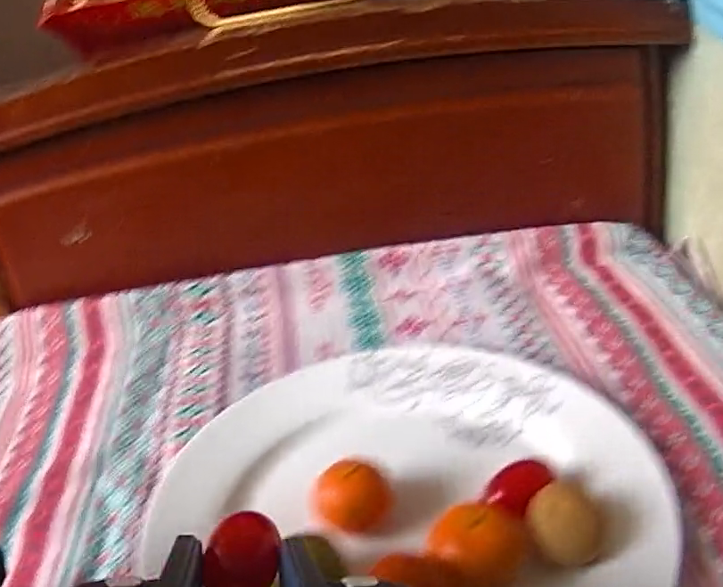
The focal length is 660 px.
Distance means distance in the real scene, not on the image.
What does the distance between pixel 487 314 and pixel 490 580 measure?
0.19 meters

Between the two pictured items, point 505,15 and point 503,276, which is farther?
point 503,276

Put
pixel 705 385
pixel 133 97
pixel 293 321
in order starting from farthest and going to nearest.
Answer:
pixel 293 321 → pixel 133 97 → pixel 705 385

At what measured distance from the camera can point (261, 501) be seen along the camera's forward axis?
0.26 metres

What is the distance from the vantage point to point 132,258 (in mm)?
401

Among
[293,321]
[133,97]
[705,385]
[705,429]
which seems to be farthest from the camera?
[293,321]

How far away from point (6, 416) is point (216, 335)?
13.5 cm

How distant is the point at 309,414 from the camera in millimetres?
301

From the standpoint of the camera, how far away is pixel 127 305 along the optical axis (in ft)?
1.29

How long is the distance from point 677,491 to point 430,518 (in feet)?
0.34

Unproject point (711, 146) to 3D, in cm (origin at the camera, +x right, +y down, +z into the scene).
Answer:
(22.0, -9.7, 36.6)

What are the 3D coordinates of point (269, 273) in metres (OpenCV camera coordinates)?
(-0.056, -0.013, 0.406)

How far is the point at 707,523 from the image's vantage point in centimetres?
22.5

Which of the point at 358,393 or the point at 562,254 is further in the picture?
the point at 562,254

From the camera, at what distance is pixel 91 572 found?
9.26 inches

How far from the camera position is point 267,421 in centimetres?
29.6

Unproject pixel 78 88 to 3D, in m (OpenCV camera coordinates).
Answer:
(-0.152, -0.120, 0.336)

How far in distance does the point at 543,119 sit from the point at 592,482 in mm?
232

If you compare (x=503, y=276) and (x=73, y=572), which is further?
(x=503, y=276)

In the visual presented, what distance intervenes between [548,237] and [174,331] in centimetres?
24.2

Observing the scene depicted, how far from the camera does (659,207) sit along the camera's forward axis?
43.1 cm

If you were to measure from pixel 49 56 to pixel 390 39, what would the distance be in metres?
0.55

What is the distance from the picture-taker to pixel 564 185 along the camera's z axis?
0.41 m
